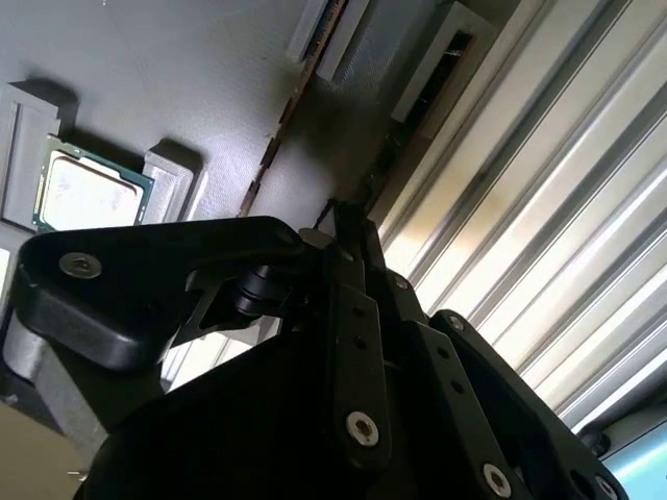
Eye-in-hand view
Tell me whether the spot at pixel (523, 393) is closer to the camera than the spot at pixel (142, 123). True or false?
true
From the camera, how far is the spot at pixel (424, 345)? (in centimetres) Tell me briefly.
That's 9 cm.
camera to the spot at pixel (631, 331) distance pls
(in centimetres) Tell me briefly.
Around 20 cm.
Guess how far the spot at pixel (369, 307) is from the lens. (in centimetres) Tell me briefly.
10 cm, roughly.
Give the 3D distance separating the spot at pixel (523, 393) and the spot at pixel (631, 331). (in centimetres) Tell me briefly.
Around 15 cm, point to point.
